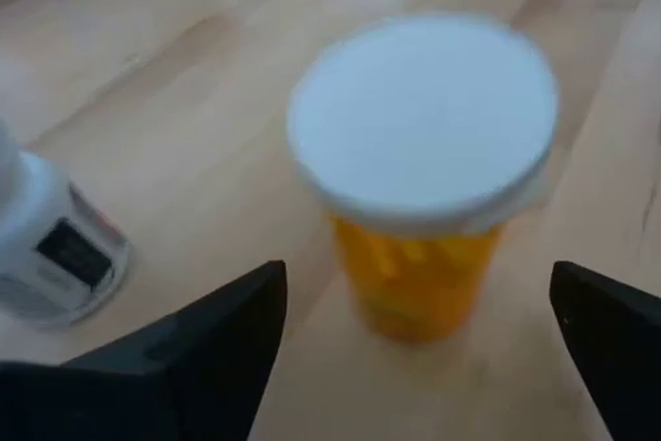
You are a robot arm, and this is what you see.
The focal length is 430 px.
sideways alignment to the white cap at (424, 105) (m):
0.004 left
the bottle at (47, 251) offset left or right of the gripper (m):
0.096 left
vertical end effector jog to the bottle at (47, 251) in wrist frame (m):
0.009 up
